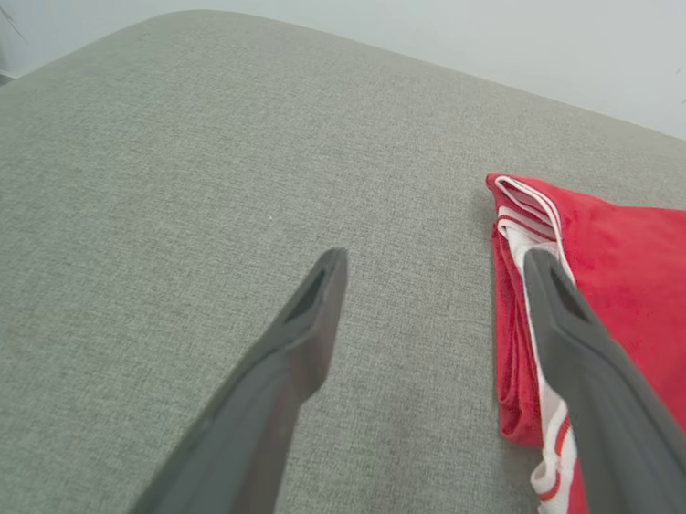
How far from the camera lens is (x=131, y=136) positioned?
0.274 metres

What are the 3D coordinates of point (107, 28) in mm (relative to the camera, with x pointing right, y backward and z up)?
(-349, -692, 341)

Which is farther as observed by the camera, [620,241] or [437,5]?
[437,5]

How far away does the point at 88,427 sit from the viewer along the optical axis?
0.174 m

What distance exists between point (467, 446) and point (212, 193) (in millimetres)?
173

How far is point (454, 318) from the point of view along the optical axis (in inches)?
8.02

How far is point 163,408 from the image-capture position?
179mm

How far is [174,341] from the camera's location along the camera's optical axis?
194 millimetres

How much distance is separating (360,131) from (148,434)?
205 mm

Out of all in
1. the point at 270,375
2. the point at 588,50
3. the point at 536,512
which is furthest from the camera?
the point at 588,50

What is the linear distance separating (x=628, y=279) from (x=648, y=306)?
1.7cm

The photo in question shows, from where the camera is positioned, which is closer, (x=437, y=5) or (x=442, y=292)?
(x=442, y=292)

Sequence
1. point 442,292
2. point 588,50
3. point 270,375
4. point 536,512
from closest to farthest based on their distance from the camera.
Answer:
1. point 270,375
2. point 536,512
3. point 442,292
4. point 588,50

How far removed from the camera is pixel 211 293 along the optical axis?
20.7cm

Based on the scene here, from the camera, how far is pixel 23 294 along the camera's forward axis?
20.3 centimetres

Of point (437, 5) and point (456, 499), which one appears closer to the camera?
point (456, 499)

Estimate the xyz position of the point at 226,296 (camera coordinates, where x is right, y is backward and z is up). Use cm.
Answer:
(-4.9, -20.6, -1.6)

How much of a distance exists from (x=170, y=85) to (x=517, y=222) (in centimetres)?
25.2

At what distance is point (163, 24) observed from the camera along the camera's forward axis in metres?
0.418

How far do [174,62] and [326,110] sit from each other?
0.418 feet

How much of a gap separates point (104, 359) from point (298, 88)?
224mm

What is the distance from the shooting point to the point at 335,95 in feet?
1.081

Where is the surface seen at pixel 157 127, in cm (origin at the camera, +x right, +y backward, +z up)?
(-11.0, -28.1, 7.8)
